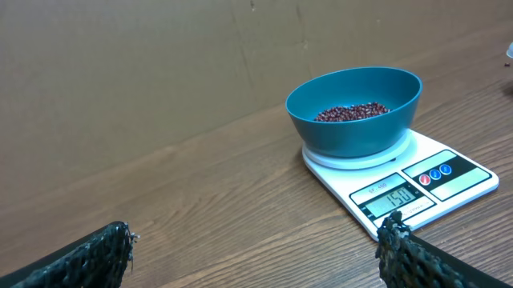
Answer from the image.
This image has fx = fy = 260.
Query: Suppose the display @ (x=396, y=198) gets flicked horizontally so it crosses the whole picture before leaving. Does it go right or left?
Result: Left.
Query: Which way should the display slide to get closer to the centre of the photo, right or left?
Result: Left.
